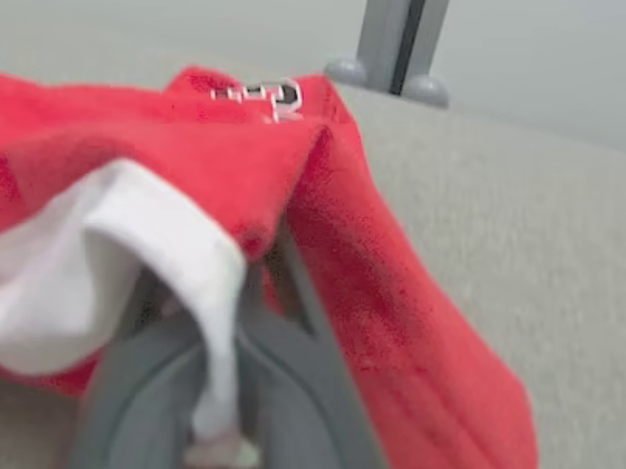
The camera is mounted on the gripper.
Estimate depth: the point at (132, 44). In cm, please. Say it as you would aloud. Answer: Thirty-nine centimetres
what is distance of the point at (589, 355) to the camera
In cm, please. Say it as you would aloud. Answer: Twenty-four centimetres
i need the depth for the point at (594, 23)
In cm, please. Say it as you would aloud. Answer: Sixty centimetres
